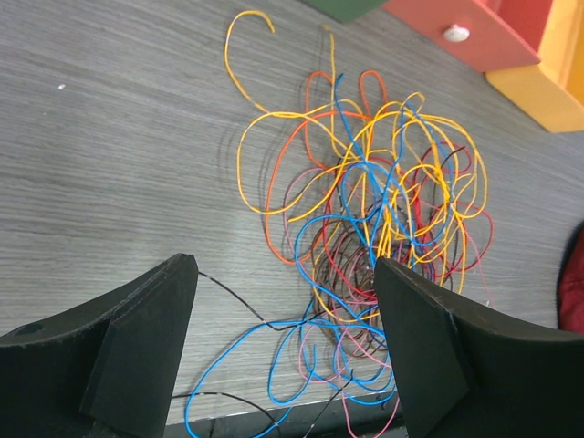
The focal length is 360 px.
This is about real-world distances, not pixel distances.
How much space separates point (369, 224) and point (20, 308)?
264 millimetres

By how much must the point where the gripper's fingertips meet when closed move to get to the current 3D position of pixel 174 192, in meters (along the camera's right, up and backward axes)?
(-0.077, 0.037, -0.095)

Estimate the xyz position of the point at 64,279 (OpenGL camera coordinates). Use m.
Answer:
(-0.138, -0.036, -0.215)

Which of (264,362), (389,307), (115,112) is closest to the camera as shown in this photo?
(389,307)

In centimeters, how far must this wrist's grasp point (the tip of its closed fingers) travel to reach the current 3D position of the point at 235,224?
12.7

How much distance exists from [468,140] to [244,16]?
11.03 inches

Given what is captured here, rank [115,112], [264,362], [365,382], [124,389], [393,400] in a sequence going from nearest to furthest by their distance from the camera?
[124,389]
[115,112]
[264,362]
[365,382]
[393,400]

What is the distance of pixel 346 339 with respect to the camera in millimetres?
333

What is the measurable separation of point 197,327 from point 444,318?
21.3 cm

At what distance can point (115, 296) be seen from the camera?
0.10 metres

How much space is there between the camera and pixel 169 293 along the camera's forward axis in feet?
0.37

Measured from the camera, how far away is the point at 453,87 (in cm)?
38.1

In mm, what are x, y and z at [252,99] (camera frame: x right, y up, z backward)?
(-30, 90, -267)

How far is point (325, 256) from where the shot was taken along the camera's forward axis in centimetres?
31.3

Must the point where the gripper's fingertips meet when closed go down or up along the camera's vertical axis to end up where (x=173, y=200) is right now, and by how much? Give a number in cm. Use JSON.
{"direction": "up", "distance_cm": 3.2}

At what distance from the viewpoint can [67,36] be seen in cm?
20.6

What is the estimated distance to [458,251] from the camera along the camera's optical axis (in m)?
0.41

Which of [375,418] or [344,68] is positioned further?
[375,418]

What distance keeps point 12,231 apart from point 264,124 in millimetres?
174

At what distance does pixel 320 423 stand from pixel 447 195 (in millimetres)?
260

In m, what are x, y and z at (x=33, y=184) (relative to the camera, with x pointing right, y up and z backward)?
(-0.149, 0.021, -0.203)

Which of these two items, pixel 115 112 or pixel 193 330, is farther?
pixel 193 330

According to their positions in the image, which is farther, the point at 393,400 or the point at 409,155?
the point at 393,400

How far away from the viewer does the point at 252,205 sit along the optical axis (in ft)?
0.90

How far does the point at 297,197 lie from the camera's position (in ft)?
0.96

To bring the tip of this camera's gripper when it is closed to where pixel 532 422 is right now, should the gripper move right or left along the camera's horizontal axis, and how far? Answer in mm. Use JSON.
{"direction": "right", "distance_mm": 43}

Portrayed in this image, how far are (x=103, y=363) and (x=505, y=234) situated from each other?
0.49 meters
